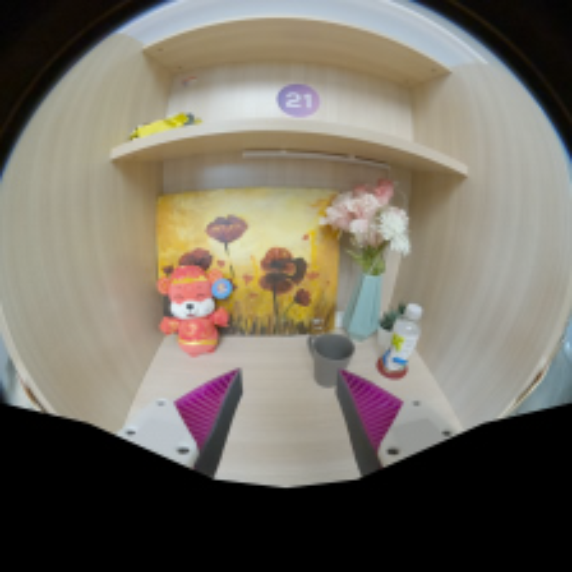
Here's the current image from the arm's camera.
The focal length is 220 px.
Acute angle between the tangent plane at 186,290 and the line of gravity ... 32°
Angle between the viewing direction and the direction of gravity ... 64°
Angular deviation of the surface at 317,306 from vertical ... 11°
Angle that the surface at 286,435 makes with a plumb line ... 90°
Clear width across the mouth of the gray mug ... 3.1 inches
